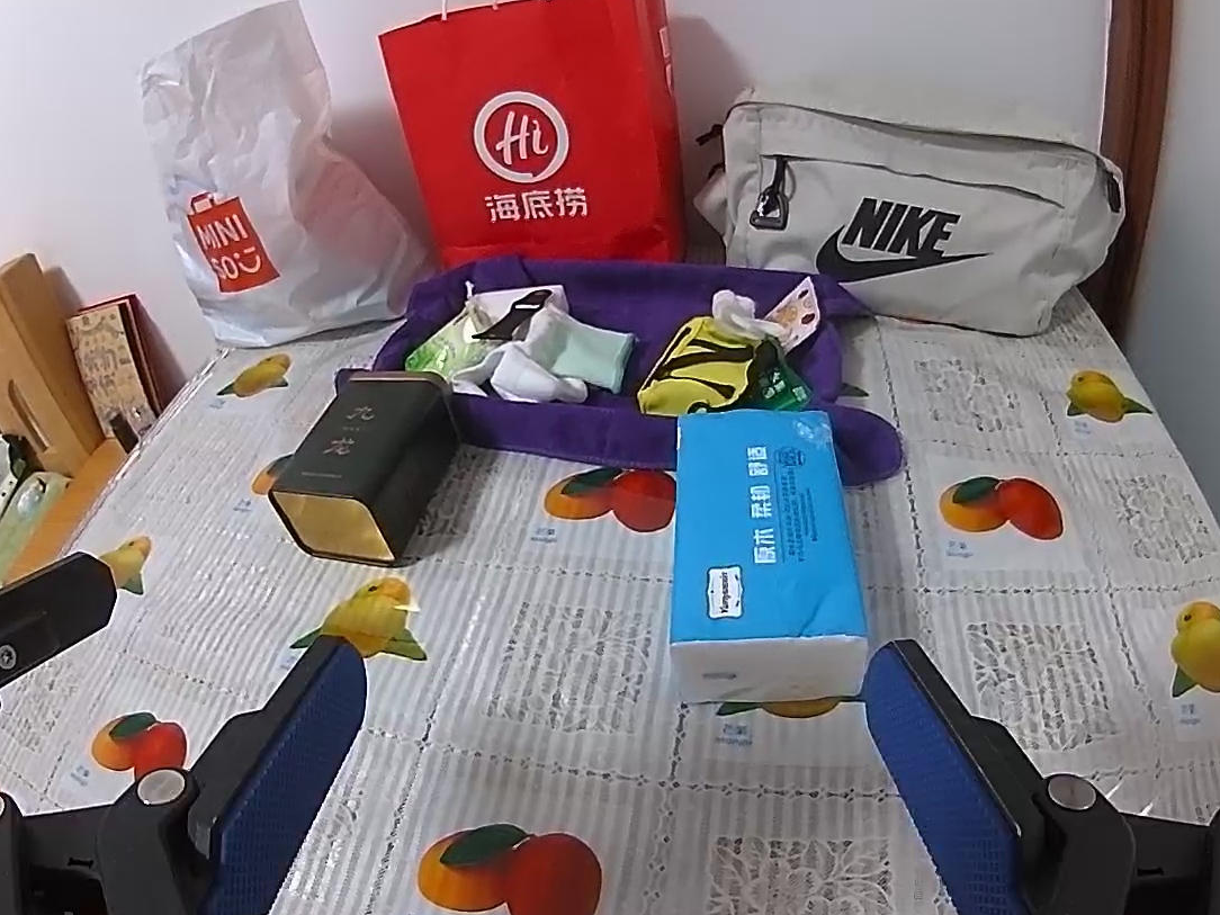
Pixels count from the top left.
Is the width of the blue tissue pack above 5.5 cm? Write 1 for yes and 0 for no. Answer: 1
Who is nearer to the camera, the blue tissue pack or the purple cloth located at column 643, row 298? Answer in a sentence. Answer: The blue tissue pack is in front.
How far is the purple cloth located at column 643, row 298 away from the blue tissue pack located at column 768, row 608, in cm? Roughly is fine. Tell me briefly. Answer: Looks like 37 cm.
